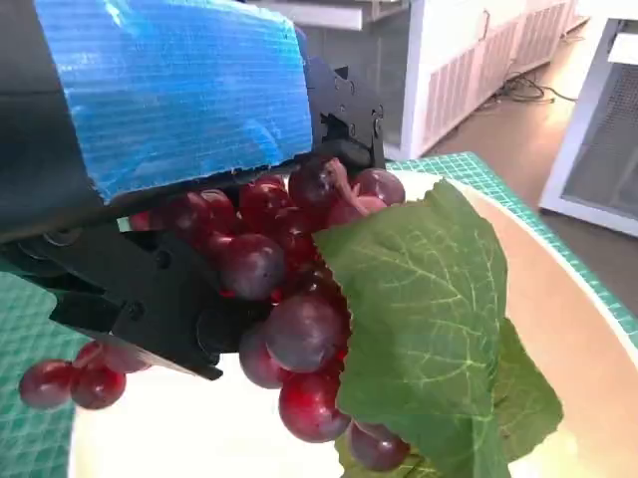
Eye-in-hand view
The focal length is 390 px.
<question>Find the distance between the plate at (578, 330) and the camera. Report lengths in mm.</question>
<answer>187 mm</answer>
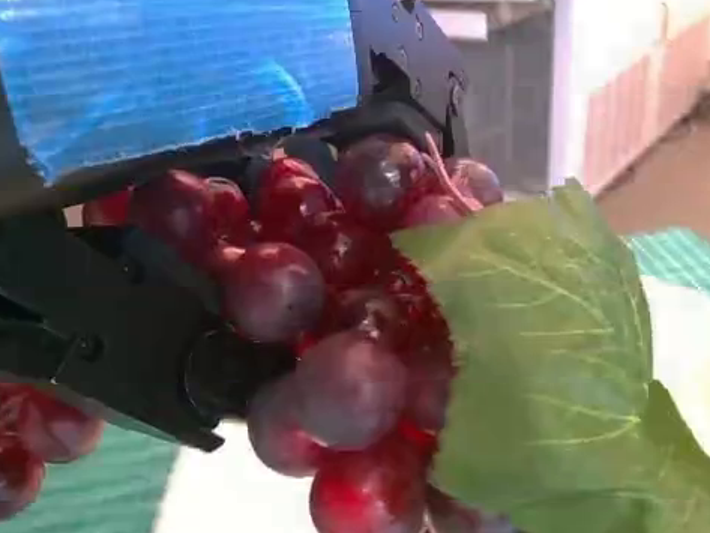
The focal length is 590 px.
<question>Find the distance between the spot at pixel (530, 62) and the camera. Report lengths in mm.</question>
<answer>1540 mm</answer>
